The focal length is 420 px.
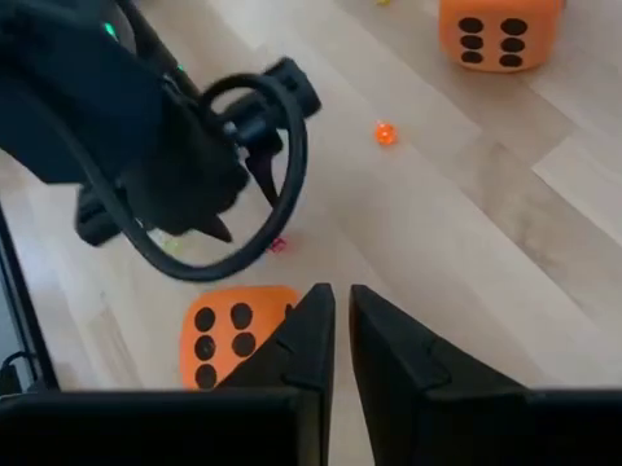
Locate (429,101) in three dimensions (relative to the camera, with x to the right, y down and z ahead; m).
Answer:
(0.101, -0.112, 0.359)

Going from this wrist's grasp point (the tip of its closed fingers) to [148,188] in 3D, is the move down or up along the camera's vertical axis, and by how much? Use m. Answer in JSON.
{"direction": "up", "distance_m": 0.040}

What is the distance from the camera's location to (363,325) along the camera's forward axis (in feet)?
0.291

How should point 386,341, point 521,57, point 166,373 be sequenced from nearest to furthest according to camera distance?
1. point 386,341
2. point 521,57
3. point 166,373

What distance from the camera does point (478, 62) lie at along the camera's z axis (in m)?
0.335

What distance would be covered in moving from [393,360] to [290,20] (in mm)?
445

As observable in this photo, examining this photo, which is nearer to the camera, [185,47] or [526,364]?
[526,364]

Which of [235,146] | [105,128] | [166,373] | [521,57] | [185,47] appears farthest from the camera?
[185,47]

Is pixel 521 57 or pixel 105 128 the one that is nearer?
pixel 105 128

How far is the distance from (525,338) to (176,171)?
0.816 feet

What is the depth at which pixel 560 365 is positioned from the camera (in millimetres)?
275

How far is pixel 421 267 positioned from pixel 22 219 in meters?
0.487

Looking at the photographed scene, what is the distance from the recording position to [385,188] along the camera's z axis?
0.353 meters

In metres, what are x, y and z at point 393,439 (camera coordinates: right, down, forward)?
(0.014, 0.036, 0.074)

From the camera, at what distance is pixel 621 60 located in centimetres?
31.1

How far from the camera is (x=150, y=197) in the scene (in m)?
0.208

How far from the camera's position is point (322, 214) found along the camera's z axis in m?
0.368

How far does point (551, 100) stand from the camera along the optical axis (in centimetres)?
32.3

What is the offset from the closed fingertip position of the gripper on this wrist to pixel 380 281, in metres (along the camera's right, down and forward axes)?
(0.046, 0.020, 0.225)

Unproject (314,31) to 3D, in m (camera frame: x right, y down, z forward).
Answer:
(0.003, -0.205, 0.424)

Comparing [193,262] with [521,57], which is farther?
[193,262]

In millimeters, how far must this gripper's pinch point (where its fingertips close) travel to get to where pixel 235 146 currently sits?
136

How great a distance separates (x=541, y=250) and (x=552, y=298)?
0.112 ft

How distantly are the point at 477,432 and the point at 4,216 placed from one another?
64.0cm

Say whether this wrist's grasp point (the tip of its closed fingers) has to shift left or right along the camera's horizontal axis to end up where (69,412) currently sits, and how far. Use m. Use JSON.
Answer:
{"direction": "left", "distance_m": 0.029}

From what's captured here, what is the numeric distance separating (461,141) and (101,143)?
26.9 cm

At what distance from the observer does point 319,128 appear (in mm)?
392
